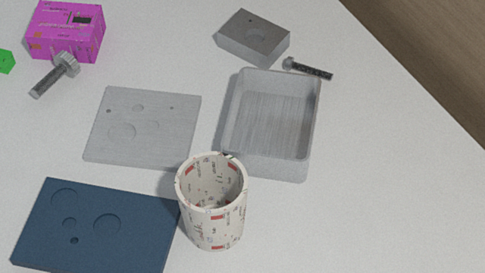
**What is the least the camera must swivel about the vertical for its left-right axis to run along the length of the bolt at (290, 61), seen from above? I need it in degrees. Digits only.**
24

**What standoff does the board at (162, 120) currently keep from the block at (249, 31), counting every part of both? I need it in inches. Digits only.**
3.6

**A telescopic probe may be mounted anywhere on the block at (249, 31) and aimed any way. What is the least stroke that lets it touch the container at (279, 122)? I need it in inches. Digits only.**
1.4

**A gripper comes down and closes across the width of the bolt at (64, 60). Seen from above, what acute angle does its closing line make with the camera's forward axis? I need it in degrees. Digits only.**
56

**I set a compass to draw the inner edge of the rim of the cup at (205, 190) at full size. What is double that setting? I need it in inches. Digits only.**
2.7

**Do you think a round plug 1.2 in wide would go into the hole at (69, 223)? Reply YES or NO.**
NO

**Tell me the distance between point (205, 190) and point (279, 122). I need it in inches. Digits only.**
6.0

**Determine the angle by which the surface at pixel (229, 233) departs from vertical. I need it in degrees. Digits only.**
4

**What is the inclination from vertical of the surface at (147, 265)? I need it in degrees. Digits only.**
90

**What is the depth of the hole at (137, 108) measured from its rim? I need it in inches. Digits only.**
0.3

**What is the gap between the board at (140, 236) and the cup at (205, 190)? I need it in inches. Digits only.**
0.4

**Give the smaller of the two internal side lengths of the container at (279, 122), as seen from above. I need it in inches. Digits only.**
3.9

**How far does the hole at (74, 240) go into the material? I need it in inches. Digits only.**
0.3

